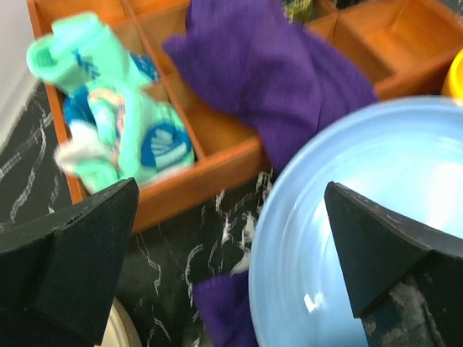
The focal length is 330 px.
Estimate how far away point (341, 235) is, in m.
0.13
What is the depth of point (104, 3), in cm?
35.1
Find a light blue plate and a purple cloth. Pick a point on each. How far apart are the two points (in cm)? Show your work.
Light blue plate: pixel (424, 157), depth ≈ 20.1 cm
Purple cloth: pixel (256, 65), depth ≈ 21.5 cm
Offset in the image plane ≈ 11.9 cm
Depth offset = 21.5 − 20.1 = 1.4 cm
Distance = √(offset in the image plane² + depth offset²) = √(11.9² + 1.4²) = 12.0 cm
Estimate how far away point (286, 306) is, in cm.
19.2
